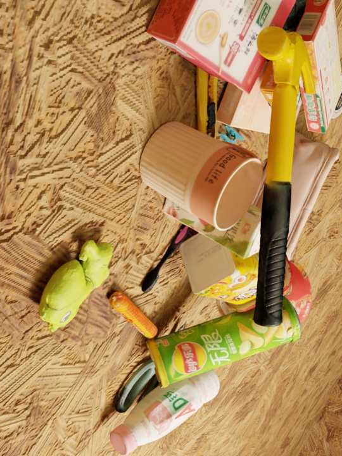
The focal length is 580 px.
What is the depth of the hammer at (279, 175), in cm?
60.3
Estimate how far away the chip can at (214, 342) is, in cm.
84.2
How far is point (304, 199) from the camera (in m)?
0.919
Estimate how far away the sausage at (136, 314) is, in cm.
75.3
